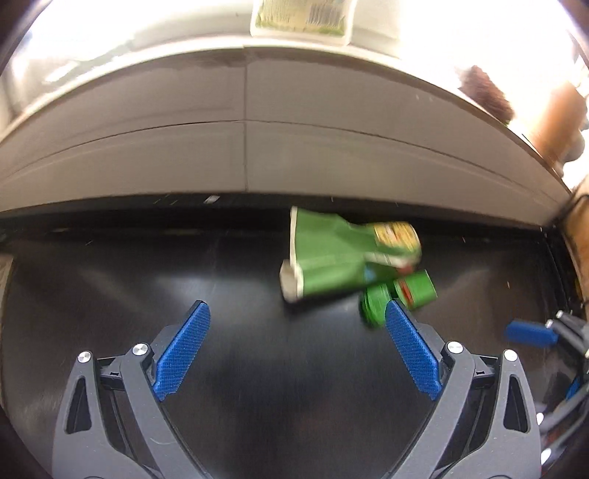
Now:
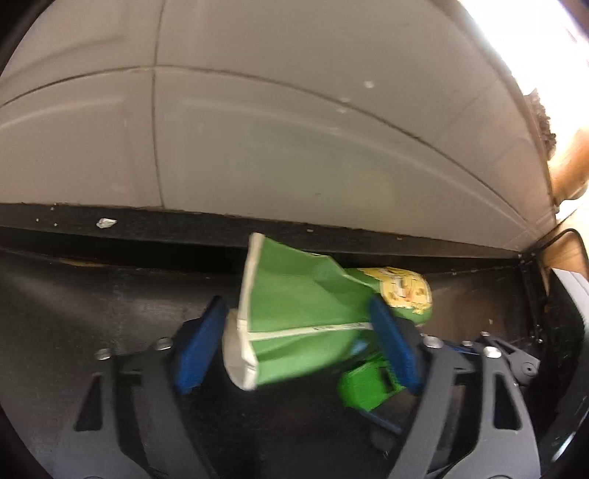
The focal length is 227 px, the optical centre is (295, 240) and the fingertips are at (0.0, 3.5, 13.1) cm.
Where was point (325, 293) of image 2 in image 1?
[341, 239]
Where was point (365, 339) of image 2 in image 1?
[373, 270]
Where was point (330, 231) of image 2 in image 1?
[346, 200]
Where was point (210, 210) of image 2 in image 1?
[274, 191]
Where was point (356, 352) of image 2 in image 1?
[368, 279]
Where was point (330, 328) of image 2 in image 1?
[345, 260]
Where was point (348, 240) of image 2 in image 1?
[358, 205]
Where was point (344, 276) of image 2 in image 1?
[350, 229]
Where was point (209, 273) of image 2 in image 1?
[275, 231]
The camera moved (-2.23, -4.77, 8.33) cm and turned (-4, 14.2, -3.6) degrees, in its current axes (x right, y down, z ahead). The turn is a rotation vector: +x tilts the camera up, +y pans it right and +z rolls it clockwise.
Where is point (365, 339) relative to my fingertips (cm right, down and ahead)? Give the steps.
In image 1: (373, 270)
Lens distortion: too large to triangulate
Depth ≈ 11.7 cm
Right of the camera ≈ 4.0 cm
Down from the camera ≈ 5.6 cm
From the fingertips = (right, down, depth) - fingertips = (4.0, 5.6, 11.7) - (0.0, 3.5, 13.1) = (4.0, 2.1, -1.4) cm
Between the fingers? maybe
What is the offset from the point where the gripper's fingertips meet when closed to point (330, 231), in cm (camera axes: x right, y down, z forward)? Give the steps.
In image 1: (346, 200)
Lens distortion: small
Corrected for the turn = (346, 200) rotated by (4, -14.2, 3.6) degrees = (292, 186)
Disparity in y = 186 - 231 = -45 px
Pixels from centre = 186 - 240 = -54 px
Depth = (focal length · move down - pixels from centre · move ahead) / disparity = (227 · (-4.77) - (-54) · 8.33) / (-45) = (-1082.79 - (-449.82)) / (-45) = -632.97 / (-45) = 14.1 cm
Right of the camera = (x - centre x) · depth / focal length = (330 - 295) · 14.1 / 227 = 2.2 cm
Down from the camera = (y - centre y) · depth / focal length = (231 - 240) · 14.1 / 227 = -0.6 cm
From the fingertips = (right, down, depth) - fingertips = (2.2, -0.6, 14.1) - (0.0, 3.5, 13.1) = (2.2, -4.1, 1.0) cm
Between the fingers? no
